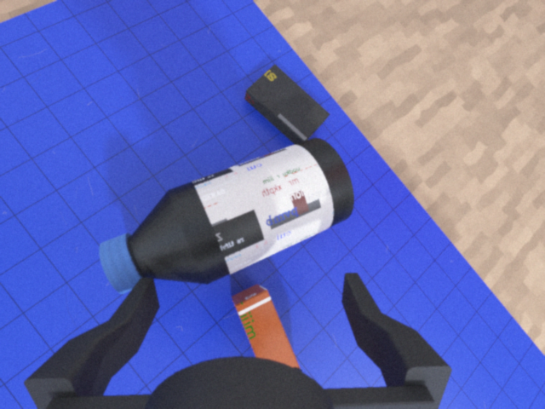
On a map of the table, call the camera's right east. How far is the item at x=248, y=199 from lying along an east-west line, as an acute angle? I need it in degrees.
24
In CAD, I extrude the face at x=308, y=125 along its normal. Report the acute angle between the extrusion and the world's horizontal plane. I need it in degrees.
90
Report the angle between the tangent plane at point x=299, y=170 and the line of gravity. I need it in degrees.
75
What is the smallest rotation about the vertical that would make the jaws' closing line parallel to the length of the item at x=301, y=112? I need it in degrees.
42
